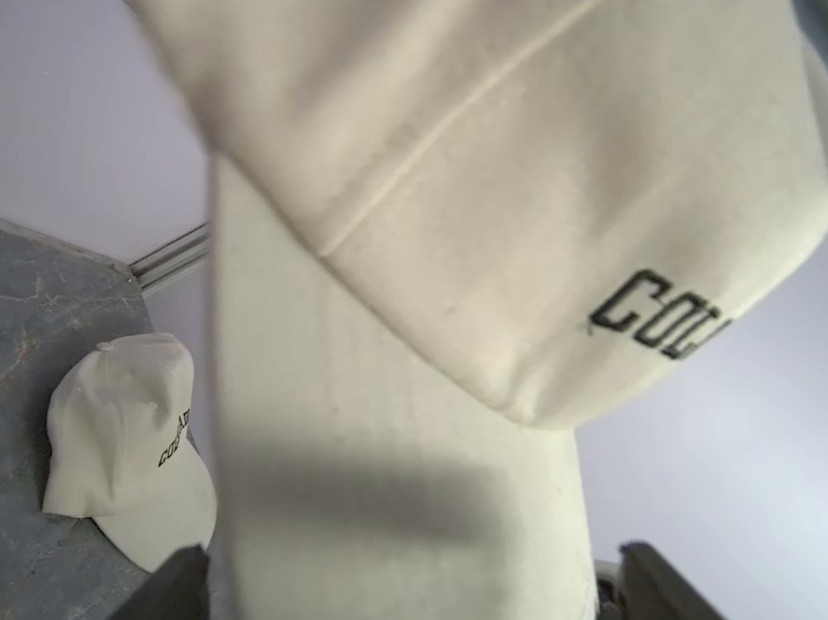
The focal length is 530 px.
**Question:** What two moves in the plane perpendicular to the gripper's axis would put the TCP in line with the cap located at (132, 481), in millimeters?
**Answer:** 230 left / 264 down

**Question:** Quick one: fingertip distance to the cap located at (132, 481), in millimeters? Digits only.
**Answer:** 439

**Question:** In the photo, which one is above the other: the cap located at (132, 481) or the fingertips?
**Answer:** the cap located at (132, 481)

